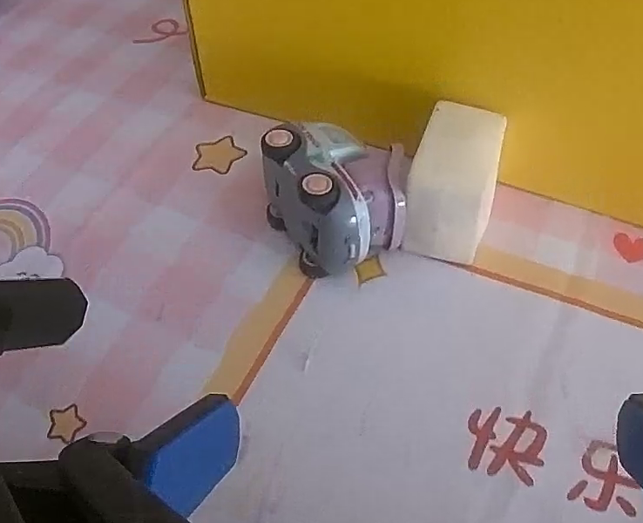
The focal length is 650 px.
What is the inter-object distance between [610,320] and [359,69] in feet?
0.476

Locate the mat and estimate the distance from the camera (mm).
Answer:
(620, 363), 220 mm

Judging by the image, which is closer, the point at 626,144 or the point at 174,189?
the point at 626,144

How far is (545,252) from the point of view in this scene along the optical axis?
25.5 cm

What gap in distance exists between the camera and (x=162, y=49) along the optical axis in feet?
1.196

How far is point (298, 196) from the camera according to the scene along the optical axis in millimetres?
232

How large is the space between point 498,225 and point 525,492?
116 mm

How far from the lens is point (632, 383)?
214 millimetres

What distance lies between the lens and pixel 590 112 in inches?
8.99

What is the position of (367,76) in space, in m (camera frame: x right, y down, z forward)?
(0.018, -0.078, 0.267)

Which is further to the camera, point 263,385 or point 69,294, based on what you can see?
point 263,385

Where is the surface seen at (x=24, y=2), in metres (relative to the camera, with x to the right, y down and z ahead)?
(-0.231, -0.190, 0.428)

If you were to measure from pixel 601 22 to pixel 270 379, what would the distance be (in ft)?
0.561

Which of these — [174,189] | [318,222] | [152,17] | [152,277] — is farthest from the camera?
[152,17]

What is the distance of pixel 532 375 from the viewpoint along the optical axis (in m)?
0.221

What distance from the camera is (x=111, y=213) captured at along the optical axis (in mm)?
283

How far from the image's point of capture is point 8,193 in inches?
11.72
